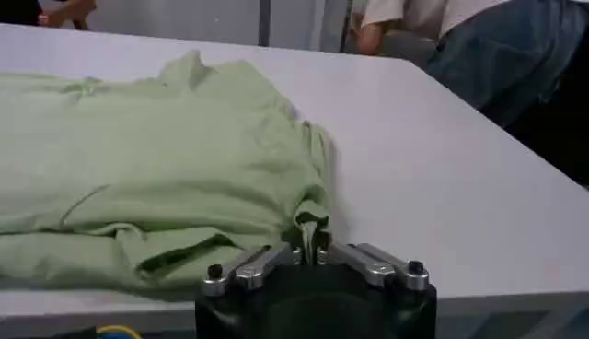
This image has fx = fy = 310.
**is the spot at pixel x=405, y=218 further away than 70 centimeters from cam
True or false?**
false

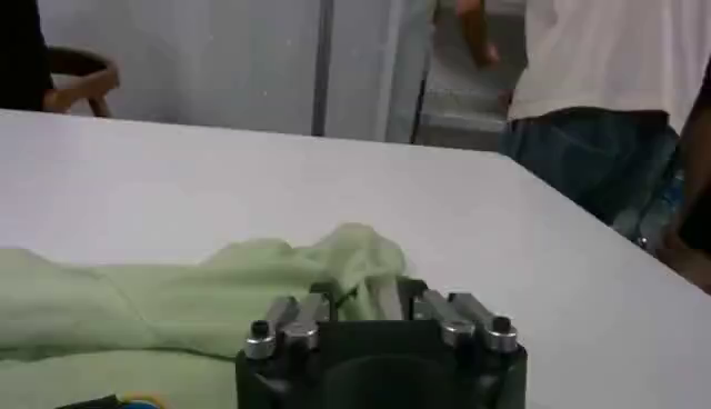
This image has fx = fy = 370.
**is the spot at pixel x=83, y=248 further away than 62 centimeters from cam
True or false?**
false

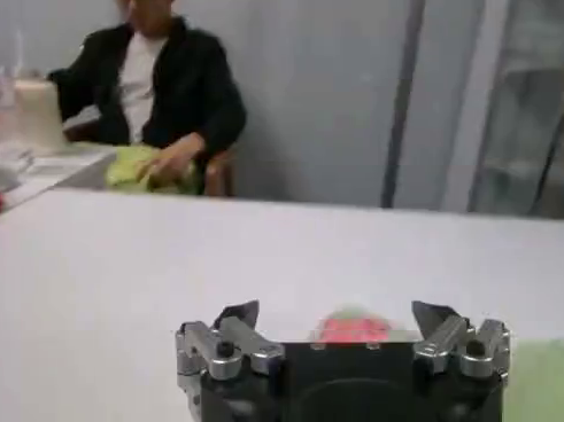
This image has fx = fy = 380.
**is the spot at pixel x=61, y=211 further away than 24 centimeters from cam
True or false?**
true

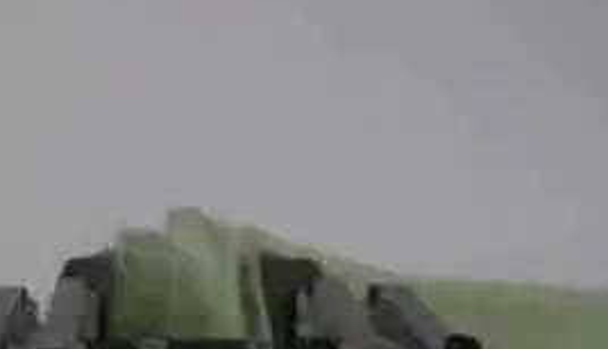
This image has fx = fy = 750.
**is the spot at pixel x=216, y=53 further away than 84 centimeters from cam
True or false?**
false

